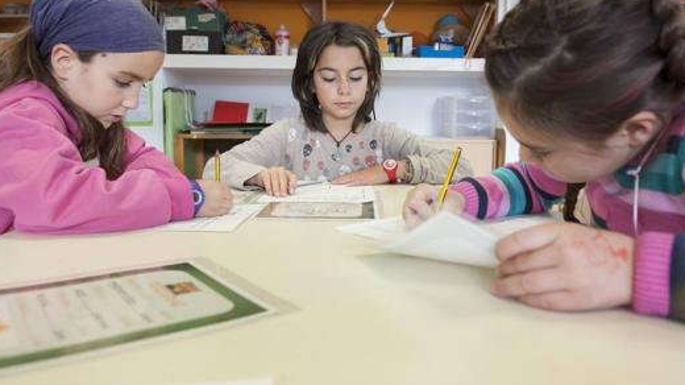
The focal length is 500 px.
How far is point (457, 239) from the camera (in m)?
0.47
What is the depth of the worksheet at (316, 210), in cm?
89.0
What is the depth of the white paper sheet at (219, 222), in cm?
78.1
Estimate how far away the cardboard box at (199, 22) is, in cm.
293.6
